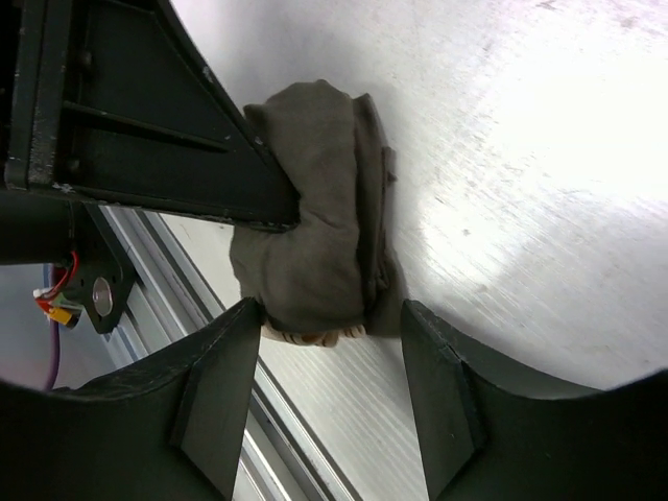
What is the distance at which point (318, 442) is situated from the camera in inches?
7.59

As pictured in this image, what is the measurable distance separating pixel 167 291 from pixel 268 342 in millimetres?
101

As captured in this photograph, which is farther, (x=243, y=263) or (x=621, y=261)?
(x=243, y=263)

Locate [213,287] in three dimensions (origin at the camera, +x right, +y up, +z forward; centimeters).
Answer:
(-6.8, -2.2, 23.7)

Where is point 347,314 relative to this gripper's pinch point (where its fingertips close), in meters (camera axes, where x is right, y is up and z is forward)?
(0.008, -0.005, 0.002)

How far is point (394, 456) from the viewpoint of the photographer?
6.55 inches

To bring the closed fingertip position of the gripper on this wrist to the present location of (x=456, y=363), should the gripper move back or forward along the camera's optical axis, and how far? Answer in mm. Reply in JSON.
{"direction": "back", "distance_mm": 63}

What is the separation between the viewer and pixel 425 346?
111mm

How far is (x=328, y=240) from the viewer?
5.61 inches

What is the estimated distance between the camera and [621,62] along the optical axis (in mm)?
117

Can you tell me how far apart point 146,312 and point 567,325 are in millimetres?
261

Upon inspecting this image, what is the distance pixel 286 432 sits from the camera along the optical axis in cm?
21.0

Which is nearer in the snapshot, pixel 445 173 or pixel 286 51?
pixel 445 173

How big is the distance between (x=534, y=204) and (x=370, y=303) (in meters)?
0.069

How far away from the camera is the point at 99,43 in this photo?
122 mm

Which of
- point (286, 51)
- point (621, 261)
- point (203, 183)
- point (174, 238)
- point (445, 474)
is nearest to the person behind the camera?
point (445, 474)

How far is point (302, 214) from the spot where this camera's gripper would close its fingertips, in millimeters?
32

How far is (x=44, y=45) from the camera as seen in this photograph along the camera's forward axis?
0.108 m

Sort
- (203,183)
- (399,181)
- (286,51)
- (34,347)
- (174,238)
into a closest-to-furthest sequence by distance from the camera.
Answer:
1. (203,183)
2. (399,181)
3. (286,51)
4. (174,238)
5. (34,347)

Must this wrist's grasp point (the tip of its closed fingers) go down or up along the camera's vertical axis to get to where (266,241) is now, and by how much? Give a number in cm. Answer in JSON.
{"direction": "up", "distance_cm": 2.2}

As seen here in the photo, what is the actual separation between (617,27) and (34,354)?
555 millimetres

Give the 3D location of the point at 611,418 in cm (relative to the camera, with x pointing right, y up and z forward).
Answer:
(3.0, -1.8, 4.3)

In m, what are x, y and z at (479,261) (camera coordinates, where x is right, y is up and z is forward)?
(0.052, -0.004, 0.144)

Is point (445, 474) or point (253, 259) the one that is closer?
point (445, 474)

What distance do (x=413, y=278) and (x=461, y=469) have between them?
0.085m

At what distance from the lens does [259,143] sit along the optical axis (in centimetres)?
14.6

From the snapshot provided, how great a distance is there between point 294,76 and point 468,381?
164 millimetres
